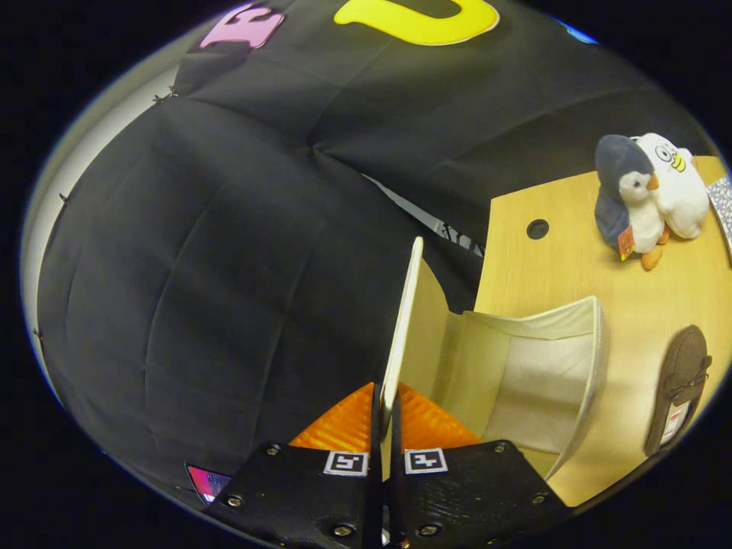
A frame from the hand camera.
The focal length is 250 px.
[INFO] the storage box near column 538, row 366 camera depth: 300 millimeters
[INFO] pixel column 338, row 229 camera depth: 772 millimeters
[INFO] the wooden table near column 562, row 263 camera depth: 372 millimeters
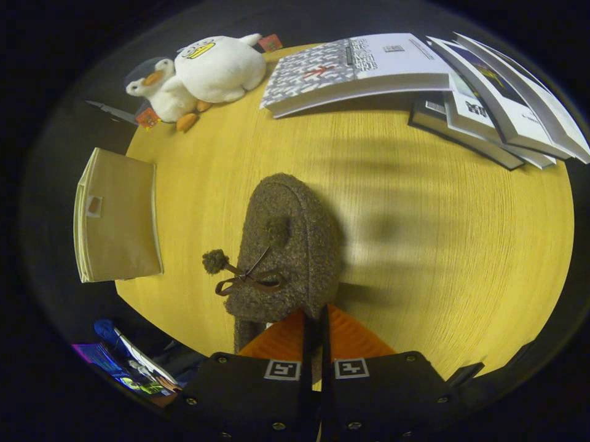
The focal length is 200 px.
[INFO] the fuzzy brown shoe near column 289, row 245 camera depth: 148 millimeters
[INFO] the yellow table near column 440, row 258 camera depth: 185 millimeters
[INFO] pixel column 232, row 138 camera depth: 293 millimeters
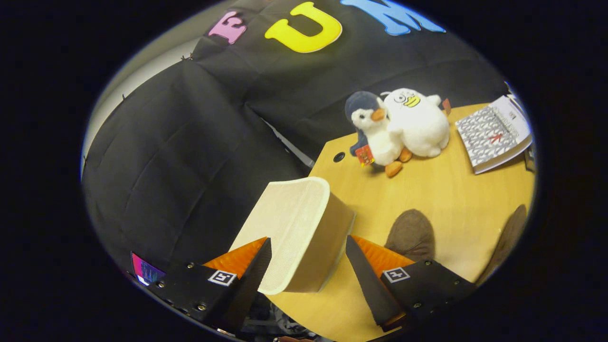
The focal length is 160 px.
[INFO] the table near column 441, row 190 camera depth: 238 millimeters
[INFO] pixel column 268, row 83 camera depth: 658 millimeters
[INFO] pixel column 392, row 173 camera depth: 356 millimeters
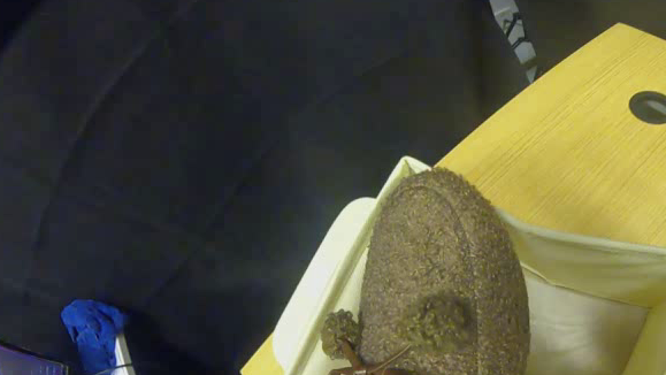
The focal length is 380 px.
[INFO] pixel column 204, row 362 camera depth: 1095 millimeters
[INFO] pixel column 402, row 359 camera depth: 114 millimeters
[INFO] pixel column 653, row 244 camera depth: 244 millimeters
